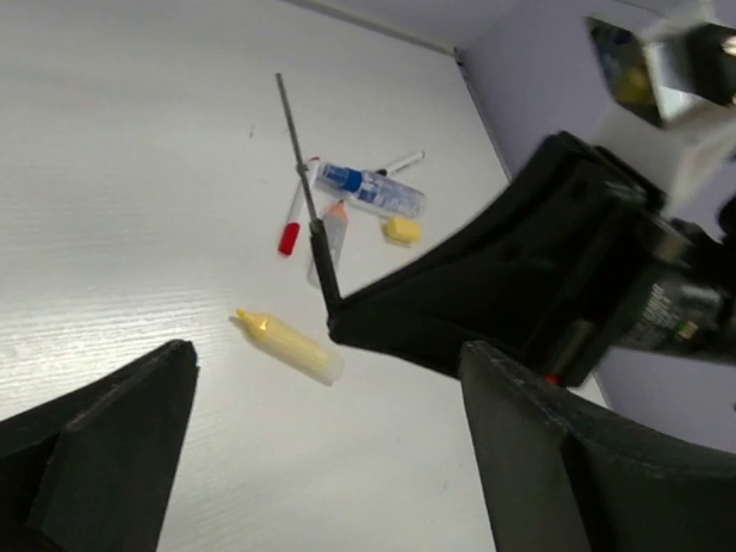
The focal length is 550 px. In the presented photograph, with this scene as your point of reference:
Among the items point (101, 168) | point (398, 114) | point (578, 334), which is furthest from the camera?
point (398, 114)

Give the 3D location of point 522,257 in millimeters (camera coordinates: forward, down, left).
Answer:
(206, -7, -57)

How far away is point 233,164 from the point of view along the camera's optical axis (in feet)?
1.568

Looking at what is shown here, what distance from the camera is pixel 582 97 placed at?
80.6 centimetres

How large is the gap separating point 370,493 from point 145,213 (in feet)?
0.917

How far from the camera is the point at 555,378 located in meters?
0.223

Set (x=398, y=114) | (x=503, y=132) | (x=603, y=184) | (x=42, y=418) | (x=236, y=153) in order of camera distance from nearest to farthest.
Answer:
(x=42, y=418), (x=603, y=184), (x=236, y=153), (x=398, y=114), (x=503, y=132)

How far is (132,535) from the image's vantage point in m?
0.105

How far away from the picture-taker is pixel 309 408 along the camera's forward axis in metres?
0.429

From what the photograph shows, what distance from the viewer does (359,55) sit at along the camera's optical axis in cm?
69.3

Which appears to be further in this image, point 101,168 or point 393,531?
point 393,531

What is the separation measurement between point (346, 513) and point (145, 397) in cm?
34.0

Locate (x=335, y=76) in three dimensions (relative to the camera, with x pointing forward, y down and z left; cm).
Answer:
(63.7, -23.0, 3.8)

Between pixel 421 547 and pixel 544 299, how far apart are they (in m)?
0.319

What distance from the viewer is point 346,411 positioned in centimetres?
45.2

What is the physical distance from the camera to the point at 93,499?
8.9 centimetres

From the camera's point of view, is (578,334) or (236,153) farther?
(236,153)

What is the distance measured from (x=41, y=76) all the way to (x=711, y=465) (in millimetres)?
459

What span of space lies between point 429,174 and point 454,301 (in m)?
0.491

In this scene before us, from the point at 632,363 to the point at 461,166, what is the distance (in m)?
0.369

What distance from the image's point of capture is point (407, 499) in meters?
0.457

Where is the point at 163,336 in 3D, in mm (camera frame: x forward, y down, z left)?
(371, 42, 141)

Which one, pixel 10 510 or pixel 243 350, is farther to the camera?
pixel 243 350
